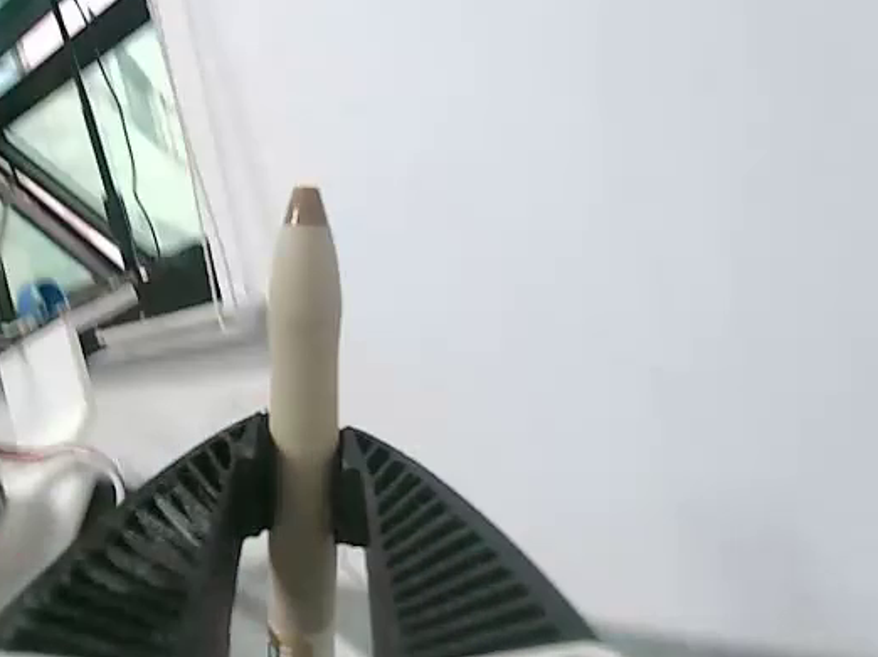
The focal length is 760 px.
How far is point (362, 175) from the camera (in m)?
0.590
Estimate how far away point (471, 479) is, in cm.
58.0
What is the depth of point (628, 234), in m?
0.469
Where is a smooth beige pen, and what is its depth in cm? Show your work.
Pixel: (303, 301)
Edges: (271, 436), (338, 436)
Apparent size = 338 − 271 = 67 px
Physical size ≈ 1.1 cm
Depth = focal length × physical size / apparent size = 760 × 1.1 / 67 = 12.5 cm
